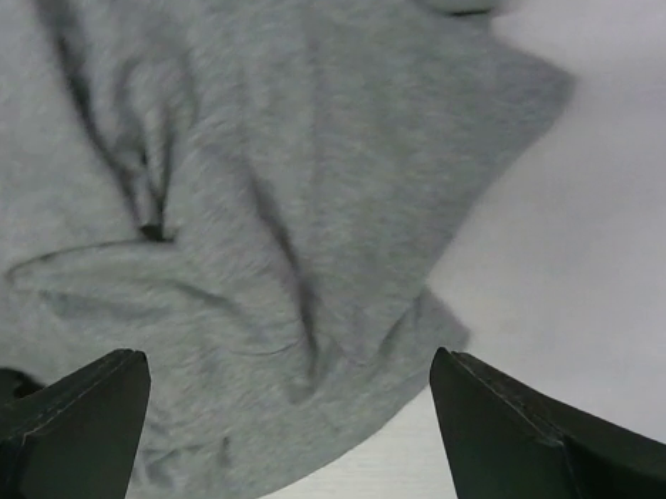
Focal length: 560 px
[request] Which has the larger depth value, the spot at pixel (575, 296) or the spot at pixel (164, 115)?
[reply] the spot at pixel (575, 296)
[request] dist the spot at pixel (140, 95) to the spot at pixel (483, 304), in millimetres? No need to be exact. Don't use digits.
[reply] one hundred eighty-one millimetres
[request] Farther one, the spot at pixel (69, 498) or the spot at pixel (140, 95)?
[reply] the spot at pixel (140, 95)
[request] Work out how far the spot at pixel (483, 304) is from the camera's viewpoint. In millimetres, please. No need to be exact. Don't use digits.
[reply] two hundred seventy-two millimetres
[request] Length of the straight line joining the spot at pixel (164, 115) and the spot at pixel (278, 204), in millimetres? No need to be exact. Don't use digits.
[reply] sixty-one millimetres
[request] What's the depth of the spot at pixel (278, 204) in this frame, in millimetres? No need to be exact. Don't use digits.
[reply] two hundred fifty-two millimetres
